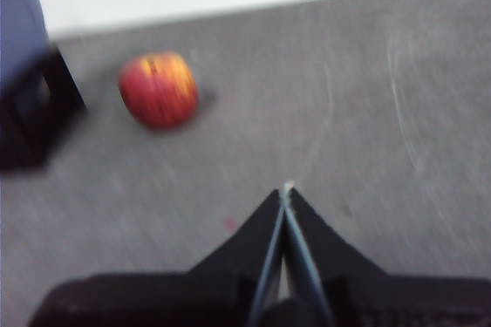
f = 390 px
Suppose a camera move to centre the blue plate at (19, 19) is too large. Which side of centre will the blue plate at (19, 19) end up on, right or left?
right

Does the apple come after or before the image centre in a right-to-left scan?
after

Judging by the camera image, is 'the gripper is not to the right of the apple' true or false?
false

